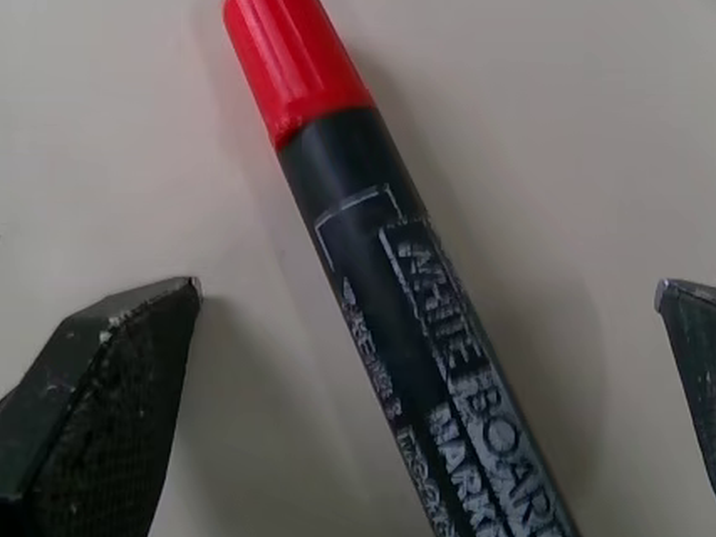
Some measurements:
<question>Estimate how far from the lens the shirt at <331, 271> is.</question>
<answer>I can't see the shirt here.</answer>
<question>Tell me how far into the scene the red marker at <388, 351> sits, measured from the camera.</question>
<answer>~88mm</answer>
